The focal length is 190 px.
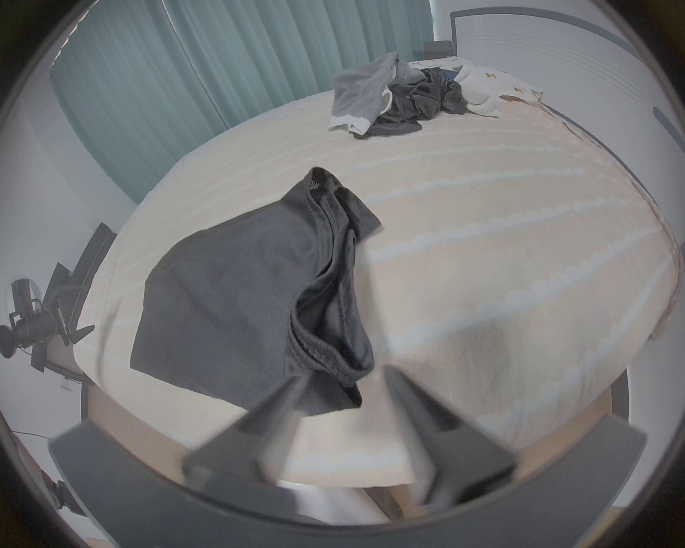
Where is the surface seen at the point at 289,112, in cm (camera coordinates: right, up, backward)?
(-23.4, 70.6, -63.8)

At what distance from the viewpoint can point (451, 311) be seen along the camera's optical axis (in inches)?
4.82

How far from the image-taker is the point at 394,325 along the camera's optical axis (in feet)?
0.420

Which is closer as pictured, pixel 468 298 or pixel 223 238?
pixel 468 298

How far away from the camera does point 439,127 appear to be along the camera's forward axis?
0.910 ft

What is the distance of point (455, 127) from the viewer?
27.2 cm

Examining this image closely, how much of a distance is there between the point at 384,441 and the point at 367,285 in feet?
0.371

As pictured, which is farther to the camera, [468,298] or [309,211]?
[309,211]

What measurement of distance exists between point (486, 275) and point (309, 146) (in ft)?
1.227

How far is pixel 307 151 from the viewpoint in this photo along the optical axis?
1.036ft

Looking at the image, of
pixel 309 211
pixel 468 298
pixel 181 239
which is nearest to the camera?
pixel 468 298

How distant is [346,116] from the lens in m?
0.303

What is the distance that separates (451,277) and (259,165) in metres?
0.405

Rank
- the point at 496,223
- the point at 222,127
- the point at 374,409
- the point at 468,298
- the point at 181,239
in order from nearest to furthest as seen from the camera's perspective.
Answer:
the point at 374,409, the point at 468,298, the point at 496,223, the point at 181,239, the point at 222,127

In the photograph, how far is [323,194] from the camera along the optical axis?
208 mm

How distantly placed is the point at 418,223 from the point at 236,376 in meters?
0.229

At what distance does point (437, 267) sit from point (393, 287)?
0.041 meters

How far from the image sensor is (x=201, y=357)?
0.532 feet

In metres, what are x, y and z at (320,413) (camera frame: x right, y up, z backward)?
(-0.016, -0.098, -0.111)

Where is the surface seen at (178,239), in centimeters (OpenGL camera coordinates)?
(-30.9, 6.5, -27.7)

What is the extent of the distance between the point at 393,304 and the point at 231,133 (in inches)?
46.61

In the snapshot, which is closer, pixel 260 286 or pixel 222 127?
pixel 260 286

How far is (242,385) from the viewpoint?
0.144m
